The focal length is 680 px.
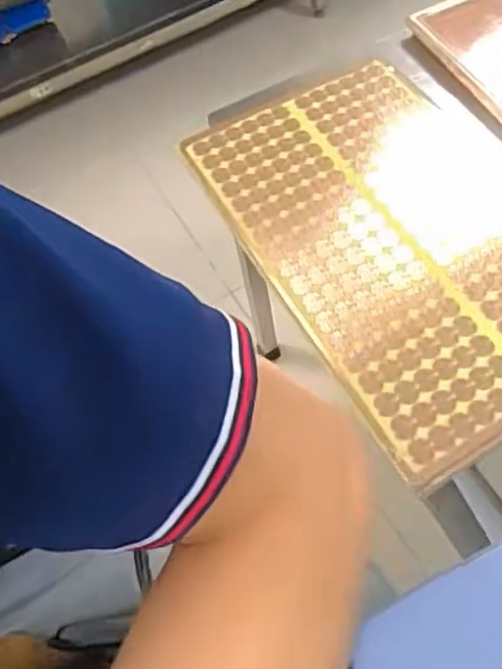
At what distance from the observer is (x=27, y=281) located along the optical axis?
17.9cm

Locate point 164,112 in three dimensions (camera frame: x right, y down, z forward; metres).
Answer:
(-0.289, -0.744, 2.215)

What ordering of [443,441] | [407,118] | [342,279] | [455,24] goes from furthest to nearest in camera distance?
1. [455,24]
2. [407,118]
3. [342,279]
4. [443,441]

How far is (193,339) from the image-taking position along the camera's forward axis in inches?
8.68

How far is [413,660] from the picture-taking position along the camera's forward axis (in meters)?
0.278

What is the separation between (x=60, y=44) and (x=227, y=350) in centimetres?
177.0

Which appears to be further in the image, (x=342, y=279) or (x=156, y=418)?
(x=342, y=279)

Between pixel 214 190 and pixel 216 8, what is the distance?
3.822 feet

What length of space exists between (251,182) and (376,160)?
0.482ft

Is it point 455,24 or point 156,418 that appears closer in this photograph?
point 156,418

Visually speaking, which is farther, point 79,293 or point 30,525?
point 30,525

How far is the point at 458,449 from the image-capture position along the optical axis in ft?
1.961

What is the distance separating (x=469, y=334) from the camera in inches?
25.67

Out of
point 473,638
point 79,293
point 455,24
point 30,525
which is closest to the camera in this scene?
point 79,293

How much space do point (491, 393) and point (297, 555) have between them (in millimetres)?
429

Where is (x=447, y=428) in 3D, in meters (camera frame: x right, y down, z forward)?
(0.175, 0.082, 0.607)

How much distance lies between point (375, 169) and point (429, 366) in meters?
0.245

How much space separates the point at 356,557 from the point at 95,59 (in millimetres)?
1673

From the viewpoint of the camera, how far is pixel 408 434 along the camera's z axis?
0.610 m

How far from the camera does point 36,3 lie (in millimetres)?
1691

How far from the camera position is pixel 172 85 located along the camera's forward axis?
2.214 metres

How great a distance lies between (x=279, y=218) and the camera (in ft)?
2.419

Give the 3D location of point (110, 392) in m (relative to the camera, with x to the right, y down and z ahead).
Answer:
(-0.038, 0.015, 0.194)
